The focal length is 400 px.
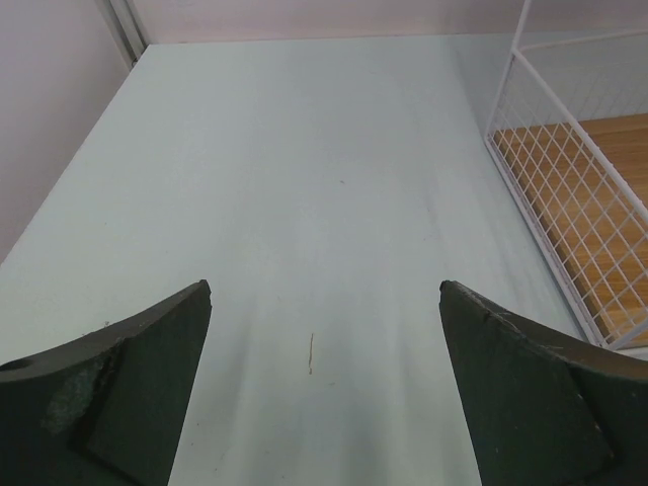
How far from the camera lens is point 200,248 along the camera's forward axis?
29.8 cm

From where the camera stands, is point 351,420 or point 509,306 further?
point 509,306

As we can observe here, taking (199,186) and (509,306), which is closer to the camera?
(509,306)

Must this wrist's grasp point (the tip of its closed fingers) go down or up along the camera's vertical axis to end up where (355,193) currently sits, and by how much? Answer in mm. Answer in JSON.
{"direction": "up", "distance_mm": 60}

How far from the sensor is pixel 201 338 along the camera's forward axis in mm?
141

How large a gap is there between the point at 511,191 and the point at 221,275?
0.230 m

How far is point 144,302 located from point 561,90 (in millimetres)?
421

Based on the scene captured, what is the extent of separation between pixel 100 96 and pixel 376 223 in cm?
38.7

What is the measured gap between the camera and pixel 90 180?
35.0 centimetres

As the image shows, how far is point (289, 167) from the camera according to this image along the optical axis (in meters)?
0.345

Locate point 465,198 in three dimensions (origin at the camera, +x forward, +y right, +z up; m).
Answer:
(0.311, 0.109, 0.037)

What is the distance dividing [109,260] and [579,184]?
357 millimetres

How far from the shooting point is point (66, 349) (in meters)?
0.086

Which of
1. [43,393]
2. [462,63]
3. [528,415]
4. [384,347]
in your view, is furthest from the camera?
[462,63]

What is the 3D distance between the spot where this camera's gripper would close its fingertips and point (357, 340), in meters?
0.108

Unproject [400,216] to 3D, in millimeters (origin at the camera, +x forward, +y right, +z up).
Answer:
(305, 56, 23)

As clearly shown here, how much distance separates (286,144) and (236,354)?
20.1 cm

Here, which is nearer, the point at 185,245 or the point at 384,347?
the point at 384,347

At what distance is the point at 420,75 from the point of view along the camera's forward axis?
418mm

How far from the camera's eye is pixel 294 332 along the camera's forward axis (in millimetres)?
253

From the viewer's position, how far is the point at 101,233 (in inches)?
12.29

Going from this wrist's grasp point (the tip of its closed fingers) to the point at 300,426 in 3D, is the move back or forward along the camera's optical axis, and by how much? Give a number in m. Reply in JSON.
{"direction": "forward", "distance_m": 0.070}

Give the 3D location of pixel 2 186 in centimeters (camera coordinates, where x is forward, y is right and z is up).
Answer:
(34.6, -28.7, 5.3)

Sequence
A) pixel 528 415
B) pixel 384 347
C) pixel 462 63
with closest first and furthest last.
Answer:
pixel 528 415 < pixel 384 347 < pixel 462 63

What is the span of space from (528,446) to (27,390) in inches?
3.75

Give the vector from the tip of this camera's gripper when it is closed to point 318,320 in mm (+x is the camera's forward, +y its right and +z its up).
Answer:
(108, -4, -31)

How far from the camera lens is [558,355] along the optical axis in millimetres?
79
